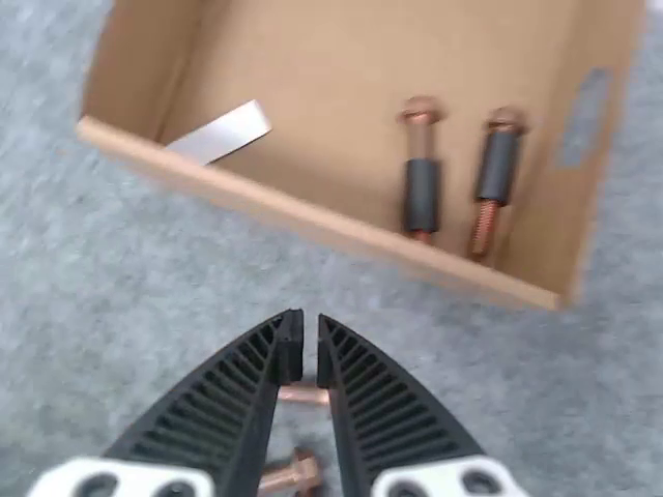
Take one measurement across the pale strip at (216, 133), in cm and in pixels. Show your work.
Physical size ≈ 1.9 cm
Edge pixels: (210, 122), (228, 155)
Apparent size = √((228 - 210)² + (155 - 122)²) = 38 px
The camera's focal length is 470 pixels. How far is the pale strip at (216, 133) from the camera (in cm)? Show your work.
Distance from the camera = focal length × physical size / apparent size = 470 × 1.9 / 38 = 23.5 cm
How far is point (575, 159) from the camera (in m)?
0.247
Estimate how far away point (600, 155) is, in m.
0.181
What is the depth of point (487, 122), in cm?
23.6
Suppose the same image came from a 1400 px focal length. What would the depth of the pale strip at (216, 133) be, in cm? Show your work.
Distance from the camera = focal length × physical size / apparent size = 1400 × 1.9 / 38 = 70.0 cm
